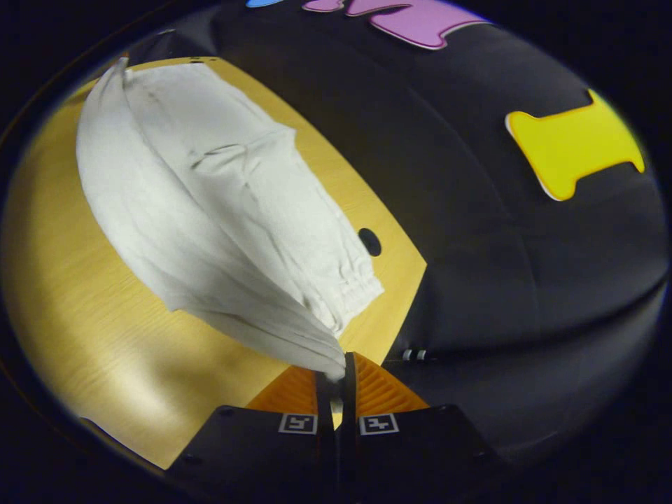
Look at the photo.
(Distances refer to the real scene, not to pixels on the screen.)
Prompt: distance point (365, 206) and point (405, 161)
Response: 12.8cm

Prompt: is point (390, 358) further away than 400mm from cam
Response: yes

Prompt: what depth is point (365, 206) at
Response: 42.7cm

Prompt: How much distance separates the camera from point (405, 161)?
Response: 36.7cm

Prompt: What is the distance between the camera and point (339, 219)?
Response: 33.4cm

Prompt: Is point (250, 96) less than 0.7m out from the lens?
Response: yes

